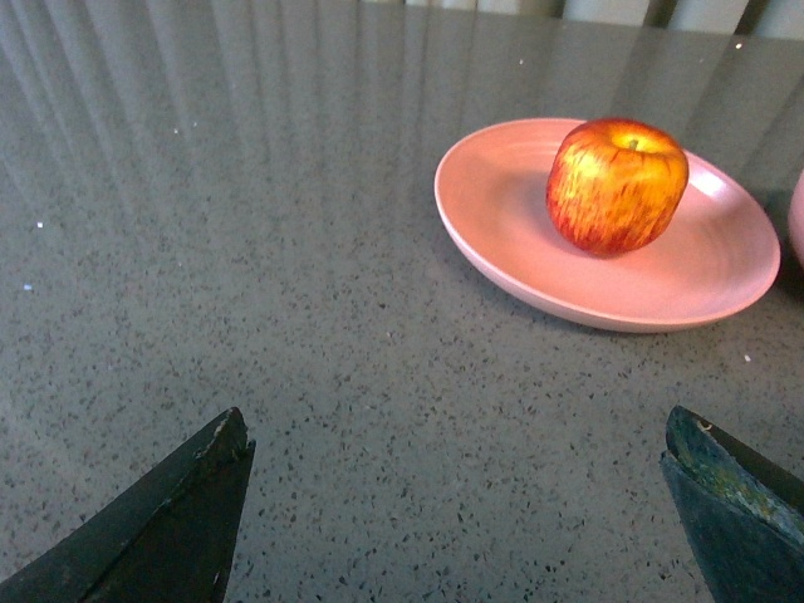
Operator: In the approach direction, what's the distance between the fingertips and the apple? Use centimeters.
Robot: 16.9
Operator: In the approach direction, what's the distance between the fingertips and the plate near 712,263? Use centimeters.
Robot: 18.4
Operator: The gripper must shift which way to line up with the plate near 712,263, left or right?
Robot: right
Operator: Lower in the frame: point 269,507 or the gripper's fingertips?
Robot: point 269,507
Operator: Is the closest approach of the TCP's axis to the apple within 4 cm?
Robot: no
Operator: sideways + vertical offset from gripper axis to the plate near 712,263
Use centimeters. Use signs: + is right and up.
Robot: 17.1, -5.2
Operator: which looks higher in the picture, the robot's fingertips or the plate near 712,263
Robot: the plate near 712,263
